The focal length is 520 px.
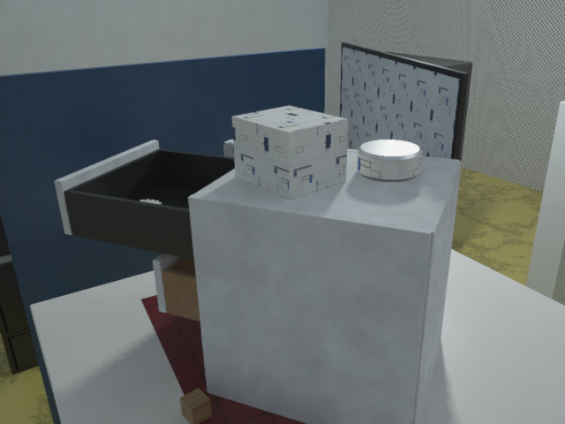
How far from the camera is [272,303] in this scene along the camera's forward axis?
0.648m

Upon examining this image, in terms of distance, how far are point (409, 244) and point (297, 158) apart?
16.4cm

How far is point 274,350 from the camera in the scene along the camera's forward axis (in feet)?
2.216

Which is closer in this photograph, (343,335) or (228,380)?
(343,335)

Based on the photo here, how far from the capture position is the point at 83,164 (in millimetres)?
1186

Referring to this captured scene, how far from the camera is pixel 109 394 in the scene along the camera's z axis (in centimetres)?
76.0

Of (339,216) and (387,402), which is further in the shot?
(387,402)

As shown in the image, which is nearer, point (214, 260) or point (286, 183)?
point (286, 183)

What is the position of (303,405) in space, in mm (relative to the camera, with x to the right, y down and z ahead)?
(27, 257, 692)

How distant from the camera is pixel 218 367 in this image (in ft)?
2.394

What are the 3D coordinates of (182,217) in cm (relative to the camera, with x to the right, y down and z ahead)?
(-13.0, 0.7, 67.9)

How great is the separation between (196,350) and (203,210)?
31.3 centimetres

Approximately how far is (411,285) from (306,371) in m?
0.195

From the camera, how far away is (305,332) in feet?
2.113

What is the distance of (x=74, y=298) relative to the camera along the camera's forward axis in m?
1.003

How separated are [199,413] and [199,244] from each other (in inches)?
9.17

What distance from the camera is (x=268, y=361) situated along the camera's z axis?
0.687 metres
